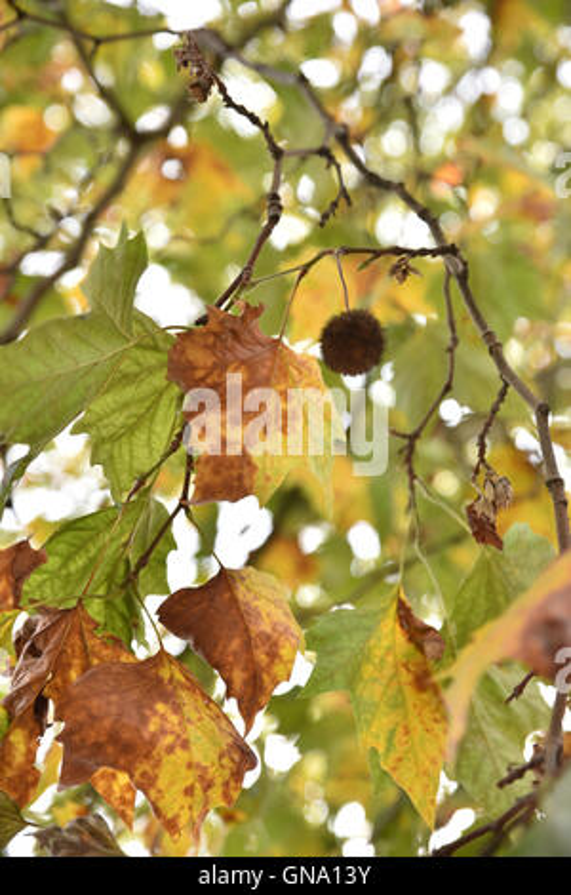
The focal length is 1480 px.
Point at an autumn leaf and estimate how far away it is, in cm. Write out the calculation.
Pixel: (387, 692)
Edges: (351, 610), (433, 825)
Size in pixels = √((433 − 351)² + (825 − 610)²) = 230 px
Real size ≈ 9.6 cm
Distance = focal length × real size / size in pixels = 1480 × 9.6 / 230 = 61.8 cm
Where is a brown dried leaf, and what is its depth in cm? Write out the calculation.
Pixel: (254, 372)
Edges: (223, 311), (265, 499)
Size in pixels = √((265 − 223)² + (499 − 311)²) = 193 px
Real size ≈ 7.5 cm
Distance = focal length × real size / size in pixels = 1480 × 7.5 / 193 = 57.5 cm
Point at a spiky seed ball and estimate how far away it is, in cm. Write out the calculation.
Pixel: (353, 341)
Edges: (335, 372), (368, 311)
Size in pixels = √((368 − 335)² + (372 − 311)²) = 69 px
Real size ≈ 3.3 cm
Distance = focal length × real size / size in pixels = 1480 × 3.3 / 69 = 70.8 cm
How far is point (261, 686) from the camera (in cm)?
58.0
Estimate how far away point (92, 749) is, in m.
0.545
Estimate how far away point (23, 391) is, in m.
0.586
